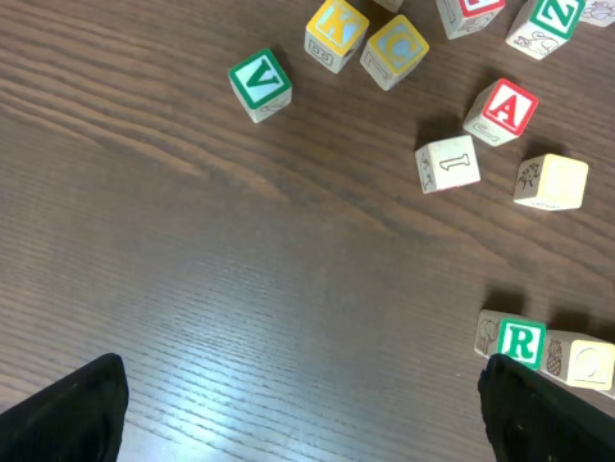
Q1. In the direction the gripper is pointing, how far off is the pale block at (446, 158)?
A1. 185 mm.

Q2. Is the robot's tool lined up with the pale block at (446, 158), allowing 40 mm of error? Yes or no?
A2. No.

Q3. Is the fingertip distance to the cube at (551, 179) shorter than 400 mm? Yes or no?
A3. Yes.

